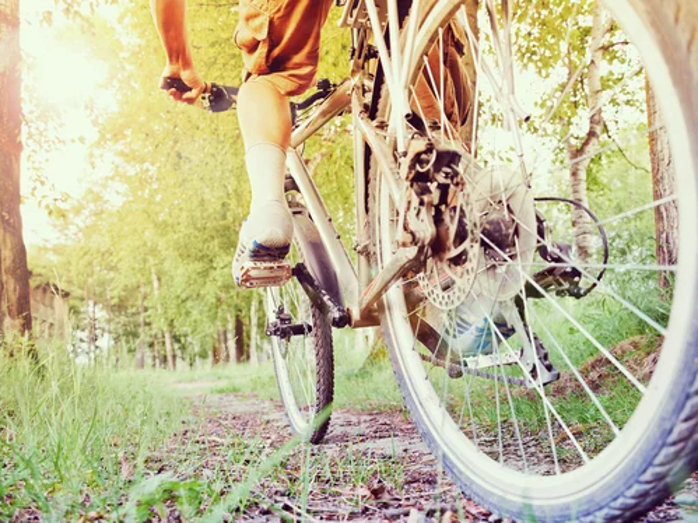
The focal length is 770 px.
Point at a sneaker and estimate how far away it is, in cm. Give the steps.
Position in the image: (265, 246)
Opposite edges: (252, 287), (277, 200)
Size in the image = √((277 - 252)² + (287 - 200)²) = 91 px
Real size ≈ 18.5 cm
Depth = focal length · real size / size in the image = 770 · 18.5 / 91 = 156.5 cm
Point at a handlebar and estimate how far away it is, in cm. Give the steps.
Position in the image: (230, 94)
Opposite edges: (158, 87), (326, 97)
Size in the image = √((326 - 158)² + (97 - 87)²) = 168 px
Real size ≈ 42.3 cm
Depth = focal length · real size / size in the image = 770 · 42.3 / 168 = 193.9 cm
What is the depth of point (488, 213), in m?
1.335
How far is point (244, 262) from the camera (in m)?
1.580
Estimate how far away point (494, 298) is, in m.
1.361
